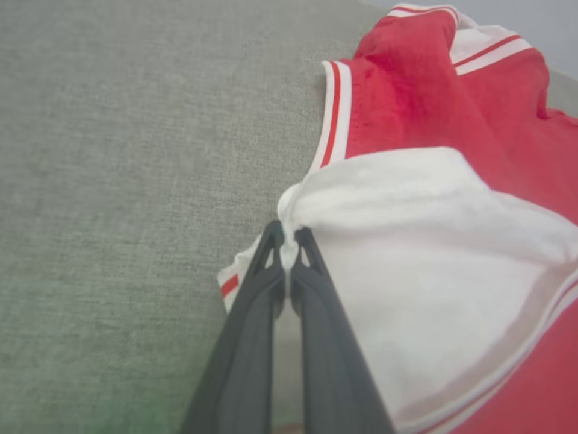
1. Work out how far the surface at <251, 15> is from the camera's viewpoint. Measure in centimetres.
21 cm
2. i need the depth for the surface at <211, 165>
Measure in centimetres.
14 cm
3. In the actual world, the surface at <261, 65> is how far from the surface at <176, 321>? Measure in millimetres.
153 mm
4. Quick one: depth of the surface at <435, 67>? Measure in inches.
6 in
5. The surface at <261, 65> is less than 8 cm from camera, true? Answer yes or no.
no
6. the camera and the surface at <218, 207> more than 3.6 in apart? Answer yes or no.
yes
